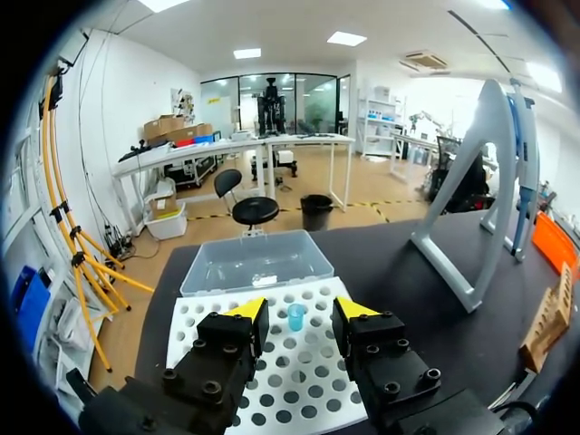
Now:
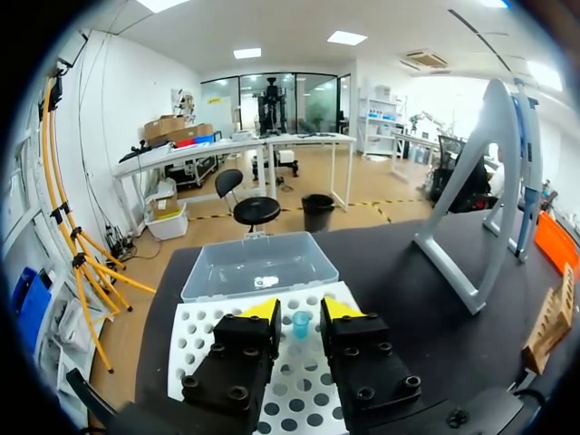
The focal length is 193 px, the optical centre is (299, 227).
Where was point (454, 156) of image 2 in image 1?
[452, 157]
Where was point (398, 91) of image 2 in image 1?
[397, 91]
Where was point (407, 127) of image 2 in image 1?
[406, 128]
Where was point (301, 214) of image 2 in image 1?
[299, 214]
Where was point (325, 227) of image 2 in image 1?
[324, 227]
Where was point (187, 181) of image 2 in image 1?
[186, 181]
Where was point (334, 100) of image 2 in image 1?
[334, 100]
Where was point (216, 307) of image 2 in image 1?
[214, 301]
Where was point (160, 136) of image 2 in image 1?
[160, 136]
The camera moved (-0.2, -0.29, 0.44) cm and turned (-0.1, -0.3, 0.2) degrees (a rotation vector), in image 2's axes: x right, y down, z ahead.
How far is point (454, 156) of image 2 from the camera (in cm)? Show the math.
Match in image 1: (452, 157)
Lens distortion: too large to triangulate
Depth: about 98.7 cm
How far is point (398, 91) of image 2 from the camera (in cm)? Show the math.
Match in image 1: (397, 91)
Lens distortion: too large to triangulate
Depth: about 346.3 cm
